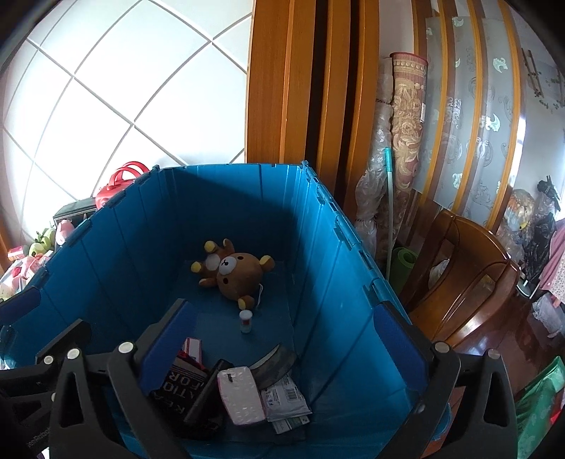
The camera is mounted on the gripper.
Looking at this photo, what's the depth of the small white bottle at 245,321 in inches? A rough figure will do.
Answer:
17
From the camera's viewpoint, is the teddy bear at 237,271 closer in than point 409,346?
Answer:
No
Between the teddy bear at 237,271 and the small white bottle at 245,321, what's the distance in inches? A rough figure will do.
Answer:
5
From the camera, how far is point 115,166 in inches? A rough figure will do.
Answer:
25
From where the camera is, is point 314,66 the more distant one compared to point 374,132?
Answer:
No
